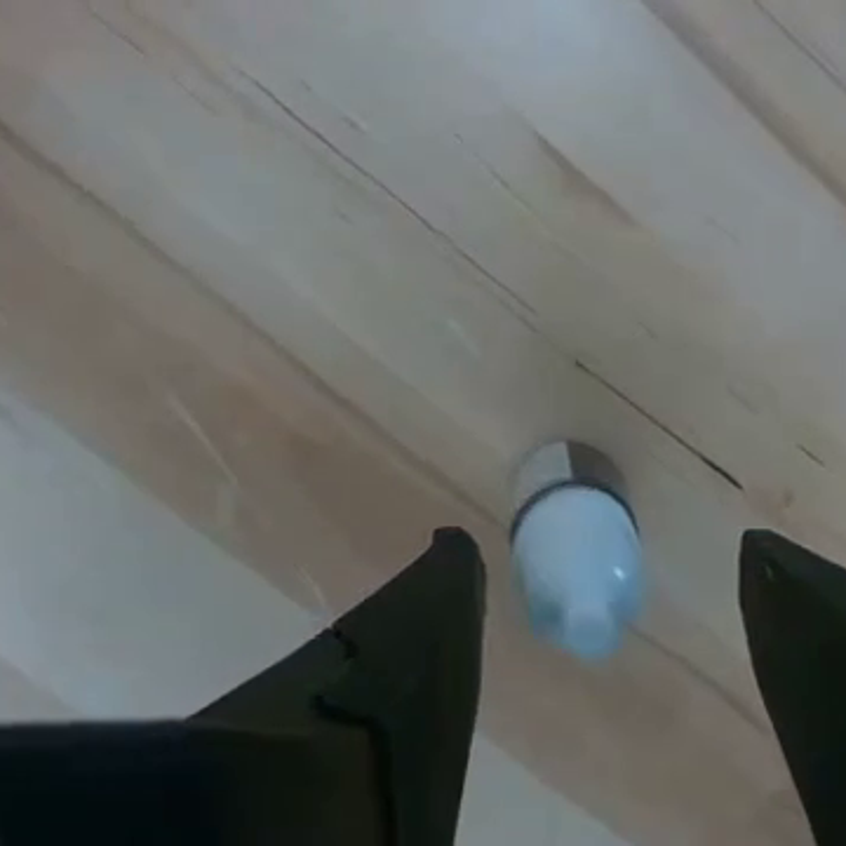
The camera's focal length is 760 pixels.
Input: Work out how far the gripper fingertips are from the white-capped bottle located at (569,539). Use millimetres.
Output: 11
